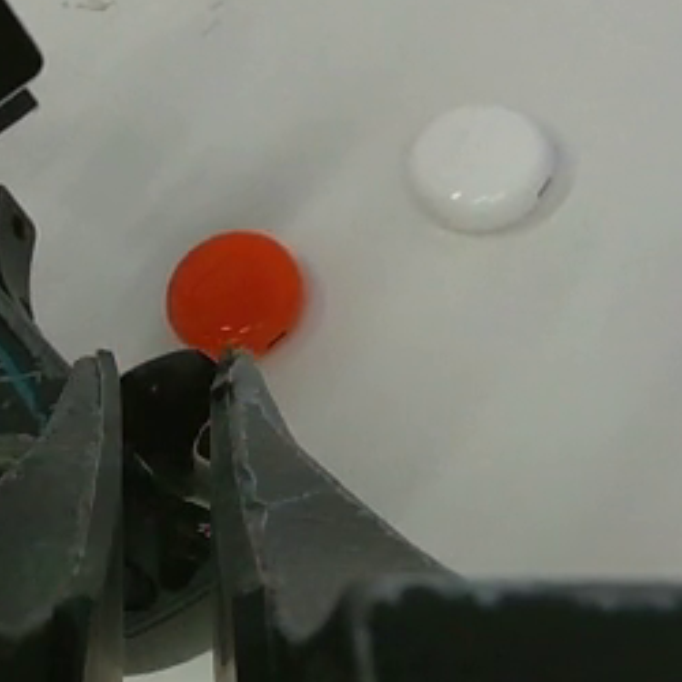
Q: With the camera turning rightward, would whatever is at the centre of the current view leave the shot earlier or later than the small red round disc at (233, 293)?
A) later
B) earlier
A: A
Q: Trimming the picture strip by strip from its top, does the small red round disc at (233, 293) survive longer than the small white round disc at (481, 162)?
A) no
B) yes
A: B
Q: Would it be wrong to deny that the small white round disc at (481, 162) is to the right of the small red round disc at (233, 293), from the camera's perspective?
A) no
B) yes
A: B
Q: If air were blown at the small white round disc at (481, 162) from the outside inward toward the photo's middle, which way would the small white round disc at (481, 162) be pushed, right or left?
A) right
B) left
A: B
